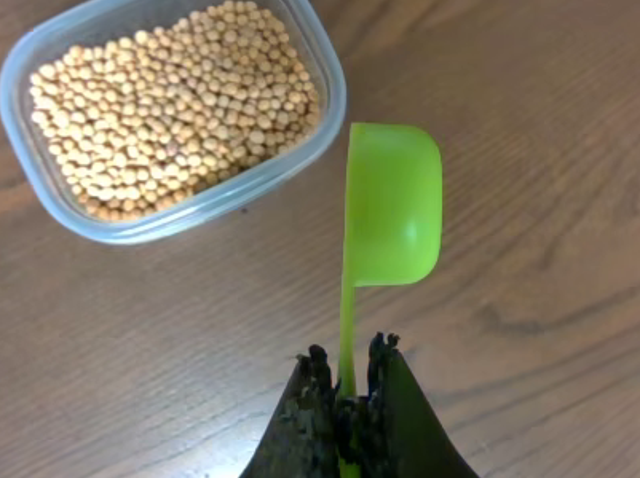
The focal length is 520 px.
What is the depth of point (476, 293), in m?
0.334
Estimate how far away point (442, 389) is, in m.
0.325
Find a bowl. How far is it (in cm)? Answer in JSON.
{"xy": [146, 3], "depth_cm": 26.4}
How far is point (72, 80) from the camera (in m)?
0.261
